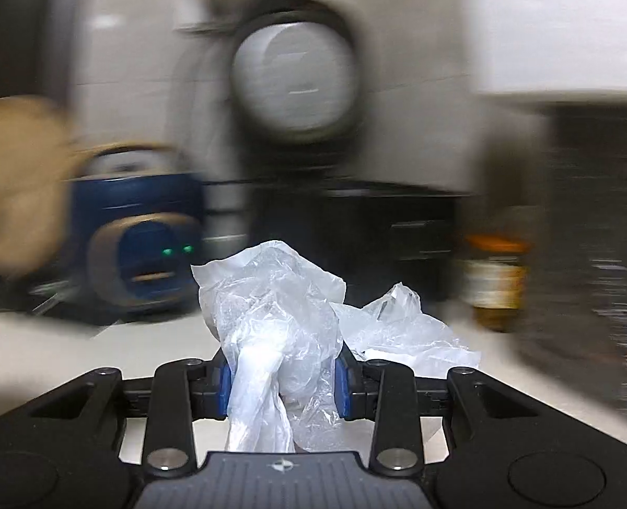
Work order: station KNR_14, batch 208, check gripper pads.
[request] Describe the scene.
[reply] A black gripper with blue pads is holding a crumpled, translucent white plastic bag above a pale counter. Behind it, out of focus, are a dark blue appliance with green lights, a round pale-faced object with a dark rim, and a jar with an orange lid. The background wall is grey.
[request] What depth does the camera see the point at [571, 135] at (centimetres)?
[reply] It's 28.0 cm away.
[request] Can you estimate how far the pale counter at pixel [69, 348] is from the point at [511, 397] (centimetres)?
[reply] The distance is about 42.8 cm.
[request] Tell me if the point at [511, 397] is nearer to the camera than 6 cm. Yes or no?
[reply] no
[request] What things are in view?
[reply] Gripper, plastic bag, blue appliance, lidded jar, round dark-rimmed object, counter
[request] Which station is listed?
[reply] KNR_14
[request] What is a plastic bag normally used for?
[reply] It is used for holding or carrying things.
